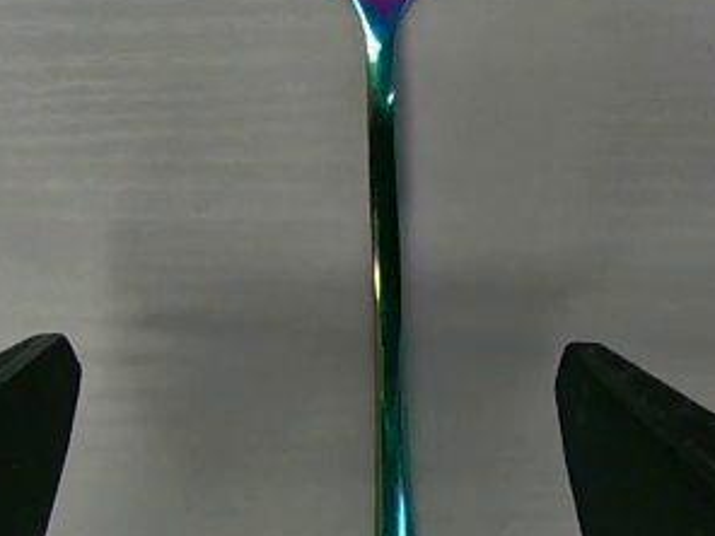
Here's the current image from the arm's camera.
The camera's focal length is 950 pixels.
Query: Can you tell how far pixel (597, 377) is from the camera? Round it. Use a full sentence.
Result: From where the picture was taken, pixel (597, 377) is about 13 cm away.
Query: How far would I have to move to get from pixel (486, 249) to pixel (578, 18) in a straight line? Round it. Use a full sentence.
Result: The vector from pixel (486, 249) to pixel (578, 18) has a length of 4 cm.
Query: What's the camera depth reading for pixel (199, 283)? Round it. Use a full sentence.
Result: Pixel (199, 283) is at a depth of 16 cm.
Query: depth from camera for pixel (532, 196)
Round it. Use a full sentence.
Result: The camera is separated from pixel (532, 196) by 15 cm.
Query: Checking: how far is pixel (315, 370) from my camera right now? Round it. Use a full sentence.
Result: In camera coordinates, pixel (315, 370) has a depth of 17 cm.
